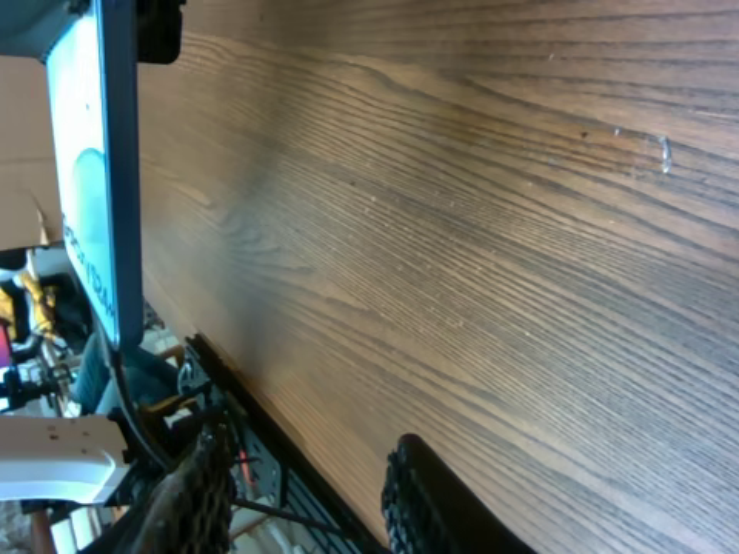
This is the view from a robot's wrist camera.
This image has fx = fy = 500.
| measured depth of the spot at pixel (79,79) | 0.114 meters |
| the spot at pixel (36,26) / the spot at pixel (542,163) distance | 0.202 meters |
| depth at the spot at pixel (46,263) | 3.132 meters |
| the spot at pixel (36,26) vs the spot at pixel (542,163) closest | the spot at pixel (36,26) |
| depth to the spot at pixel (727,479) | 0.211 meters |
